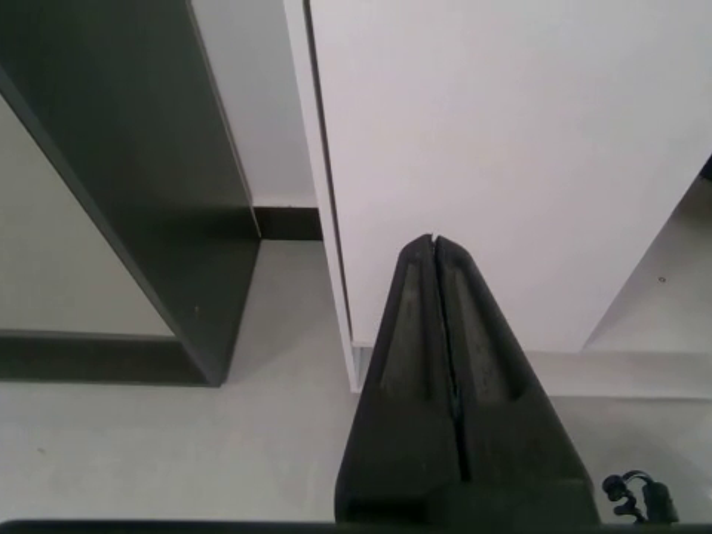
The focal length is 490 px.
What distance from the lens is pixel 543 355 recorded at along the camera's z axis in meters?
0.62

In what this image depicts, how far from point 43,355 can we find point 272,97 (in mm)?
463

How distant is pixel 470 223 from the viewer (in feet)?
1.23

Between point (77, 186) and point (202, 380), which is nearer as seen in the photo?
point (77, 186)

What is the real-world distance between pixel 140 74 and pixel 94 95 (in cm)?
7.6

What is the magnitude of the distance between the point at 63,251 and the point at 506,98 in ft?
1.28

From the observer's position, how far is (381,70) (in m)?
0.28

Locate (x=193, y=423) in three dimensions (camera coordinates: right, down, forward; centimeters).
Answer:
(-20.9, 20.3, 64.0)

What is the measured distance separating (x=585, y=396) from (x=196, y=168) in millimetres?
571

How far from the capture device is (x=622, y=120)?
0.950 ft

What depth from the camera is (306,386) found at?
26.03 inches

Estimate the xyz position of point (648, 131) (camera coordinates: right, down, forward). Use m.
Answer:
(0.187, -0.087, 0.293)

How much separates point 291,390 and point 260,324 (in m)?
0.12

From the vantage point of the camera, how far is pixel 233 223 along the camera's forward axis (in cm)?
70.0

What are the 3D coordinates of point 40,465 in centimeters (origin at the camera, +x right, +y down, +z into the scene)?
(-38.8, 24.5, 62.1)

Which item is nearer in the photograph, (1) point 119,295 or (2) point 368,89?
(2) point 368,89

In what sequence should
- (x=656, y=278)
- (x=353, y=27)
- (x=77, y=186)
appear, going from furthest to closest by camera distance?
(x=656, y=278)
(x=77, y=186)
(x=353, y=27)

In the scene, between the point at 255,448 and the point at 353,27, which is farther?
the point at 255,448

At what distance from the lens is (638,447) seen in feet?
1.91

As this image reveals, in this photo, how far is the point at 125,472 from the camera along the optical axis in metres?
0.61

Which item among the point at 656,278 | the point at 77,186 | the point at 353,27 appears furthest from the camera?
the point at 656,278

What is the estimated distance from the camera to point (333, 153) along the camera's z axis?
1.096ft

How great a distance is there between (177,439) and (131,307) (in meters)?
0.21
